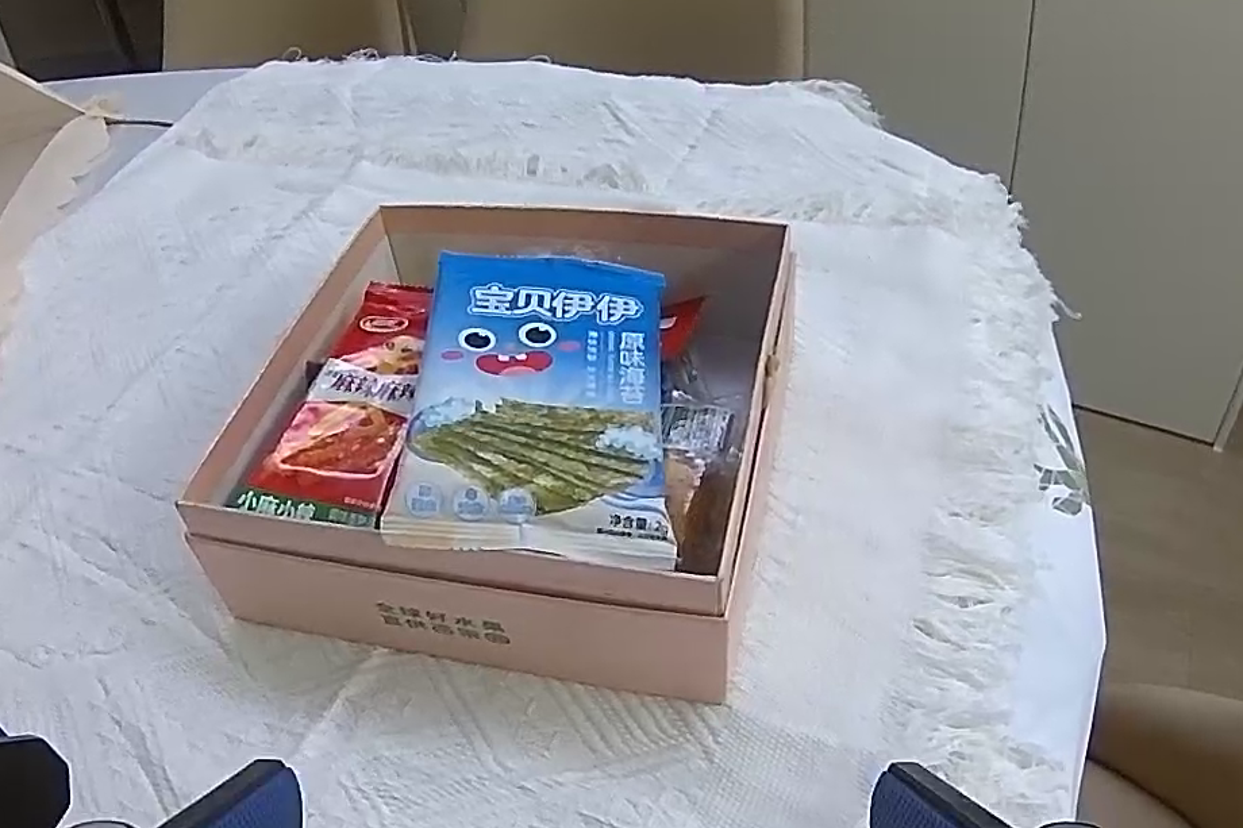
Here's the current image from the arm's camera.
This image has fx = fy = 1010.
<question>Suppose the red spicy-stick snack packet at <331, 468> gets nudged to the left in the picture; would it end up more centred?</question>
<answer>No.</answer>
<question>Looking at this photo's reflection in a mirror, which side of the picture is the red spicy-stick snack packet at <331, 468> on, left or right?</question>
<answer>Right.</answer>
